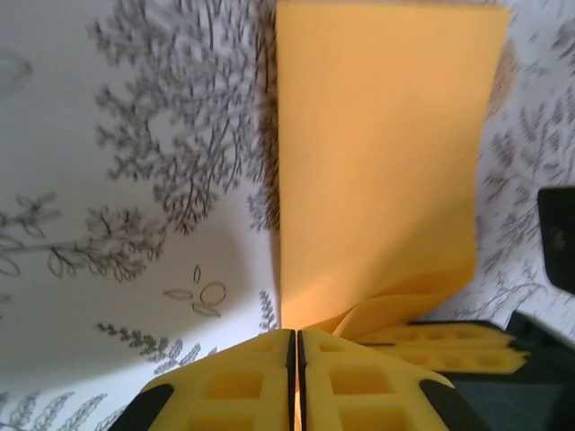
farther item, the spot at (103,117) vs the spot at (464,200):
the spot at (464,200)
depth at the spot at (3,191):
6 cm
deeper object, the spot at (214,270) vs the spot at (488,256):
the spot at (488,256)
the spot at (278,313) distance from viewpoint:
11 cm
Euclidean the spot at (210,311)–the spot at (488,256):
15 cm
sensor-to-spot at (210,311) distance:
10 cm
